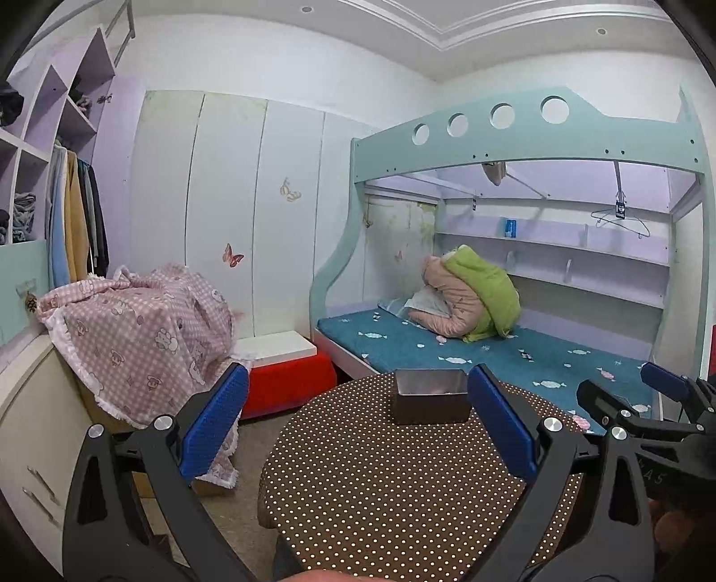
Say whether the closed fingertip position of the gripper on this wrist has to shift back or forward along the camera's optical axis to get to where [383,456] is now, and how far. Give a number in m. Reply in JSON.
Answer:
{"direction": "forward", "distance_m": 0.235}

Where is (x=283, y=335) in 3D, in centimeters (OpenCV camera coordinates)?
(-46.1, 28.5, 162.0)

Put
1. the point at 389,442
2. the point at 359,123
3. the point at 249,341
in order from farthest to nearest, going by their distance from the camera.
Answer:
the point at 359,123 → the point at 249,341 → the point at 389,442

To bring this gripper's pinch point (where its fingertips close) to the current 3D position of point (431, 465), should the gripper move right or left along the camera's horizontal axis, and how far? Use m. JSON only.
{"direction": "right", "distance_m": 0.109}

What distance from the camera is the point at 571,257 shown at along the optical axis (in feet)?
4.451

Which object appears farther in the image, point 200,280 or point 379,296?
point 379,296

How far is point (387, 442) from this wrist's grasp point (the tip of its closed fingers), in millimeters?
346

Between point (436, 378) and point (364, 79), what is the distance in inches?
82.32

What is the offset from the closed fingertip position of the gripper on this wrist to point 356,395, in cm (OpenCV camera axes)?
(-0.4, 18.5, 40.7)

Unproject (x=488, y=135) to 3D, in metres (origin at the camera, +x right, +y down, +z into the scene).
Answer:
(0.528, -0.621, 0.899)

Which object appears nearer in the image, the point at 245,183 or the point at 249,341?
the point at 245,183

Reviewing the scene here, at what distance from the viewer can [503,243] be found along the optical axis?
5.849 ft

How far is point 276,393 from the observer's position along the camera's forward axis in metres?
1.328

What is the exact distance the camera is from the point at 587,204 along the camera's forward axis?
123.8cm

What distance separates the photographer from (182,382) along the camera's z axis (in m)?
0.652

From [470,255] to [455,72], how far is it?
5.842 feet

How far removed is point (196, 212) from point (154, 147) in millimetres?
472

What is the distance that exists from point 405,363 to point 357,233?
3.155 ft

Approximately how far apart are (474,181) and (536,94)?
1306mm

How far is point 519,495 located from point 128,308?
972mm

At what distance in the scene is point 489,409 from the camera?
8.8 centimetres

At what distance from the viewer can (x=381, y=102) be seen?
1.762 meters

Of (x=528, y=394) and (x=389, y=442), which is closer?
(x=389, y=442)

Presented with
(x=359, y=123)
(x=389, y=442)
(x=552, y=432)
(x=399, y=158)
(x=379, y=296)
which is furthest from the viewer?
(x=379, y=296)

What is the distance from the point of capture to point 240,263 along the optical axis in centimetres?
145.6

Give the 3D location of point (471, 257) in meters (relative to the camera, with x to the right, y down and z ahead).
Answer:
(0.716, -0.198, 1.632)

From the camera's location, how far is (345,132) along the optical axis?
1648 mm
